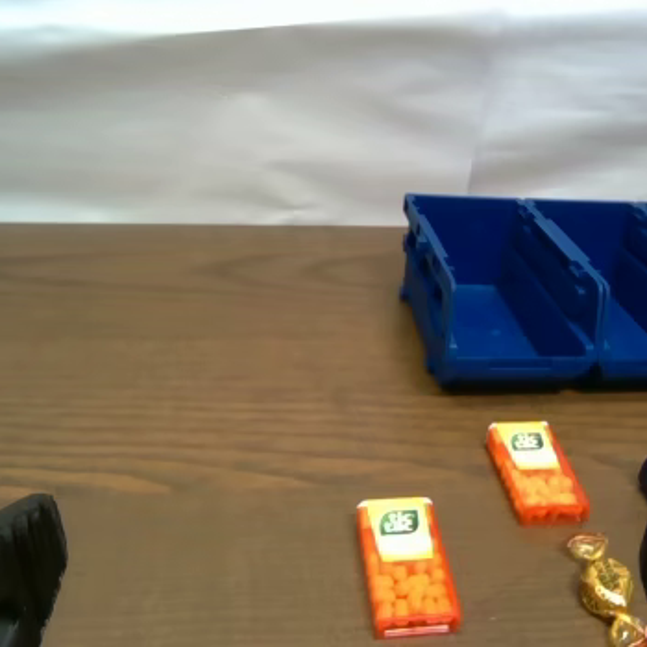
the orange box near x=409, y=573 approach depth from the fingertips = 11.9 cm
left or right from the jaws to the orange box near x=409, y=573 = right
